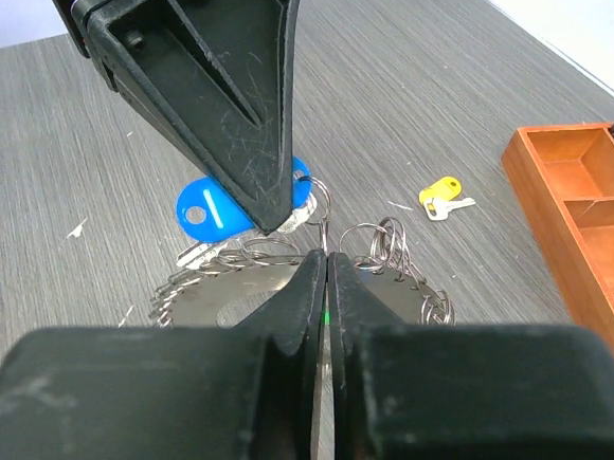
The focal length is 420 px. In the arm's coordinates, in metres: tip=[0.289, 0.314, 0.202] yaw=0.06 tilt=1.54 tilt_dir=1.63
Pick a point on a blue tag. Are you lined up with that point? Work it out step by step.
Blue tag: pixel (224, 221)
Going straight down, the gripper lands at: (312, 395)
Error right in the picture ≈ -0.036 m
Error up in the picture ≈ 0.005 m
Picture right, in the arm's axes = (cos(yaw), sin(yaw)) = (cos(0.06), sin(0.06)) = (0.998, 0.060)
Picture up, in the arm's axes = (-sin(yaw), cos(yaw)) = (-0.060, 0.998)
Move = error right × picture right + error up × picture up = -0.036 × (0.998, 0.060) + 0.005 × (-0.060, 0.998) = (-0.036, 0.003) m
New position = tip + move = (0.289, 0.314) + (-0.036, 0.003) = (0.253, 0.317) m
Distance to move = √((-0.036)² + 0.003²) = 0.036 m
Lined up (within 0.02 m)? 0.036 ≥ 0.02, so no
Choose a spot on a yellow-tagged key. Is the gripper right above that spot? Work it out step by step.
Yellow-tagged key: pixel (446, 189)
Going straight down, the gripper lands at: (312, 395)
Error right in the picture ≈ 0.124 m
Error up in the picture ≈ 0.188 m
Picture right, in the arm's axes = (cos(yaw), sin(yaw)) = (cos(0.06), sin(0.06)) = (0.998, 0.060)
Picture up, in the arm's axes = (-sin(yaw), cos(yaw)) = (-0.060, 0.998)
Move = error right × picture right + error up × picture up = 0.124 × (0.998, 0.060) + 0.188 × (-0.060, 0.998) = (0.112, 0.195) m
New position = tip + move = (0.289, 0.314) + (0.112, 0.195) = (0.401, 0.509) m
Distance to move = √(0.112² + 0.195²) = 0.225 m
Lined up (within 0.02 m)? 0.225 ≥ 0.02, so no
